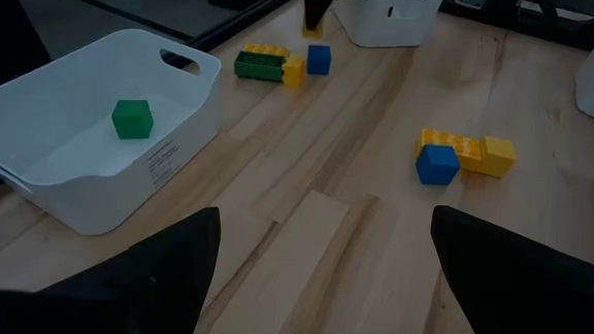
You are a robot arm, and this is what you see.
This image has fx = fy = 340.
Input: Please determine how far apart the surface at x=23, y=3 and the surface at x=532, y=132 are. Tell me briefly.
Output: The straight-line distance between the surface at x=23, y=3 and the surface at x=532, y=132 is 3.21 m.
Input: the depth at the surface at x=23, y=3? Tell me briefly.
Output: The depth of the surface at x=23, y=3 is 2.39 m.
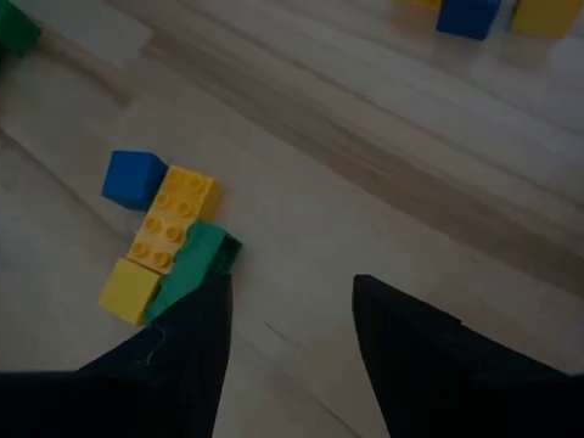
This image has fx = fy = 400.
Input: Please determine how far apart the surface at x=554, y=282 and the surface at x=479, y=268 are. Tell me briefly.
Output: The straight-line distance between the surface at x=554, y=282 and the surface at x=479, y=268 is 0.03 m.
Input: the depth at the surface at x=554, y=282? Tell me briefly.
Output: The depth of the surface at x=554, y=282 is 0.21 m.
